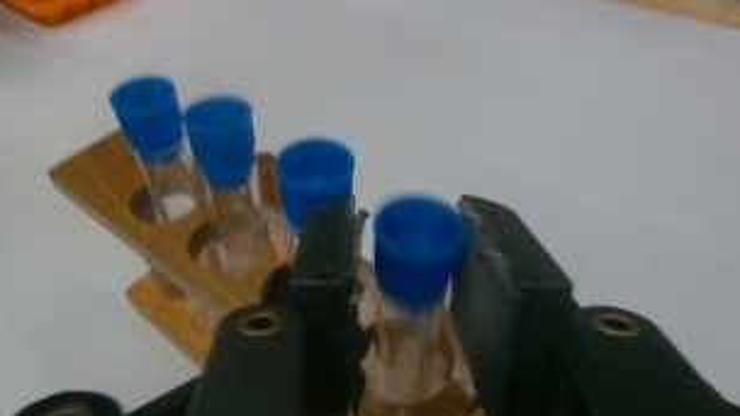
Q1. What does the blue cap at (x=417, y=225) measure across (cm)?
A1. 1.4 cm

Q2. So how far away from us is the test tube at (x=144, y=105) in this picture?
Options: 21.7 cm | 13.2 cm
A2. 13.2 cm

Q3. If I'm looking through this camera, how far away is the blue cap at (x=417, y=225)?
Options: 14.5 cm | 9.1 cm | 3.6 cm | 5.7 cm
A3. 9.1 cm

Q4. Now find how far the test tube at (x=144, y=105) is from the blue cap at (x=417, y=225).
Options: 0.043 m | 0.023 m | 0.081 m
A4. 0.081 m

